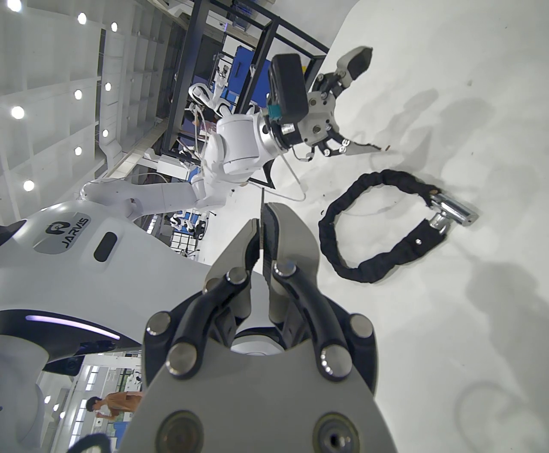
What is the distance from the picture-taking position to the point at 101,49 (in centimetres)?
411.4

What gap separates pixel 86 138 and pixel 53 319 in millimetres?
6185

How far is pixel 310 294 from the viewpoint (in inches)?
2.87

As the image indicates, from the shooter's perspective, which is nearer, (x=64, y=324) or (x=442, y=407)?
(x=442, y=407)

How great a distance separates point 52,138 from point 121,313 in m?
5.550

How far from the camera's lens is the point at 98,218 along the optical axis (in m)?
0.383

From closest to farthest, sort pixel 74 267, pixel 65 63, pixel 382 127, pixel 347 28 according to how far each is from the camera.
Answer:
1. pixel 74 267
2. pixel 382 127
3. pixel 347 28
4. pixel 65 63

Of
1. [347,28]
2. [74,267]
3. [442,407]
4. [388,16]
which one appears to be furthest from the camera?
[347,28]

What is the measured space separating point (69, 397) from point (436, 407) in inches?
277.90

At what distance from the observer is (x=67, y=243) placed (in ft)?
1.034

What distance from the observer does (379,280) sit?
0.313 meters

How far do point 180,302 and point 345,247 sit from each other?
35.2 cm

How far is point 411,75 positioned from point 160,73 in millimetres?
7862

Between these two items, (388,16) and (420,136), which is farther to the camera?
(388,16)

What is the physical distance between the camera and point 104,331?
0.328 meters

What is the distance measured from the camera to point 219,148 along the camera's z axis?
0.363m

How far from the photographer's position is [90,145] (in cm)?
473.5

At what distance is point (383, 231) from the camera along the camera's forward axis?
328 millimetres

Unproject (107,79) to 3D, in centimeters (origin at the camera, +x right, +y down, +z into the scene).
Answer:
(-382.9, -332.4, 453.7)

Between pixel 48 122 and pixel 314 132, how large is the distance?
557.8 centimetres

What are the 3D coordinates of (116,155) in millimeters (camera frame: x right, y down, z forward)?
(-4469, -1867, 5834)

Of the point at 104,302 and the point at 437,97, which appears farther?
the point at 104,302

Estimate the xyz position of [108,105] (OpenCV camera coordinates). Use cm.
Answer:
(-406.8, -287.3, 492.0)
